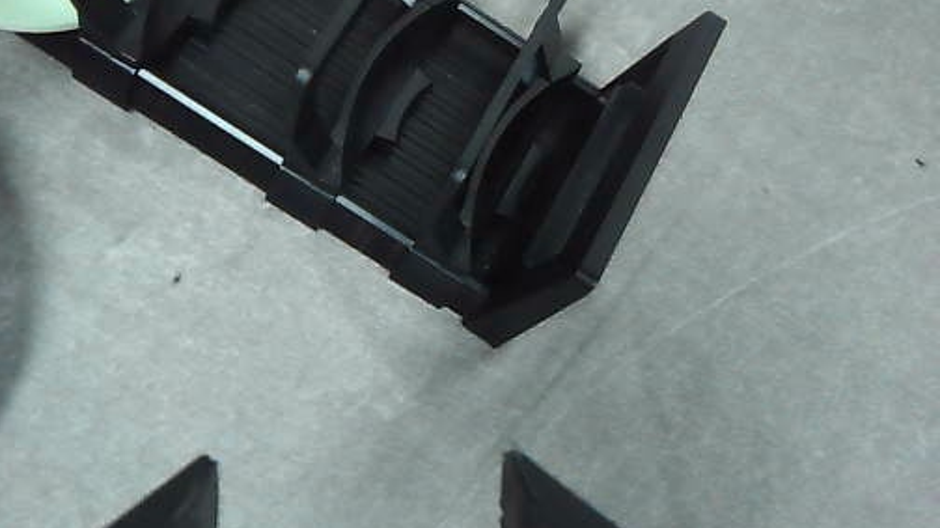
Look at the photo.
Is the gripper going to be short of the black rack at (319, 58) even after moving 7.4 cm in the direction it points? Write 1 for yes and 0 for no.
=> 1
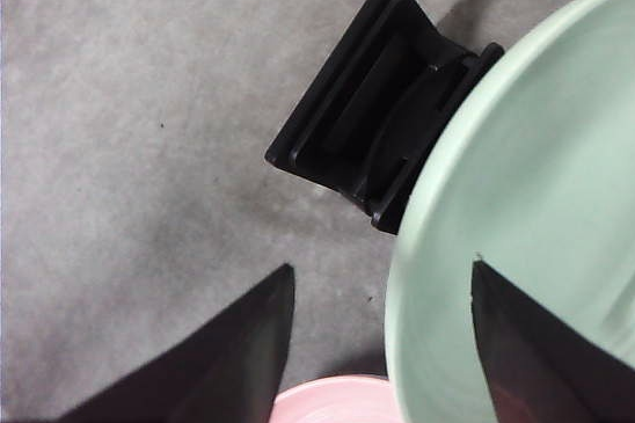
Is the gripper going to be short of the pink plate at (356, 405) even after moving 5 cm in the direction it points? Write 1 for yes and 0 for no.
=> 1
